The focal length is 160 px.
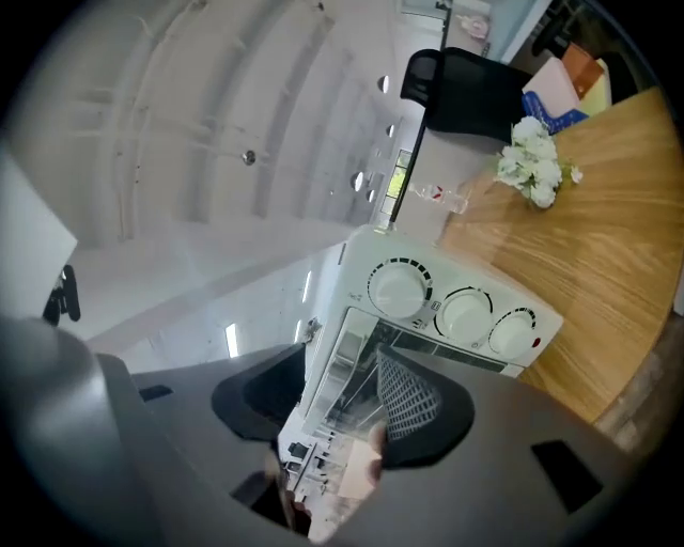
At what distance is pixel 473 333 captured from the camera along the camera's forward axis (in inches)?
4.21

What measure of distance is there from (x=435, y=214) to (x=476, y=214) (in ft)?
0.884

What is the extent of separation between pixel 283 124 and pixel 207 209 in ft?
7.453

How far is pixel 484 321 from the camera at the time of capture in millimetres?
102

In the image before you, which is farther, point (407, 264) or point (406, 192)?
point (406, 192)

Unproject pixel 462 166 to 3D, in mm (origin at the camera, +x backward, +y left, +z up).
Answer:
(-558, -544, 463)

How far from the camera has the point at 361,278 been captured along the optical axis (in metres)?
0.129

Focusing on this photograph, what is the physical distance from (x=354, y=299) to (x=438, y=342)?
0.096 m

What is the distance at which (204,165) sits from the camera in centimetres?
163.5

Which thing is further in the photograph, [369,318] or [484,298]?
[369,318]

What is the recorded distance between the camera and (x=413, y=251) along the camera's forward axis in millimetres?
111

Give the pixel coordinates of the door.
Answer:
[347,358]

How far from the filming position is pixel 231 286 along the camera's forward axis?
4.455 feet

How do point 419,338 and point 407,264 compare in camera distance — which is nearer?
point 407,264

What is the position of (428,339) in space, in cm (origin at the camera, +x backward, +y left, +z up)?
(-13.9, -8.4, -6.9)

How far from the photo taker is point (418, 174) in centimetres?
64.1

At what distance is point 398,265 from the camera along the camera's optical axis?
4.53 inches

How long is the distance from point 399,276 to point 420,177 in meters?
0.748
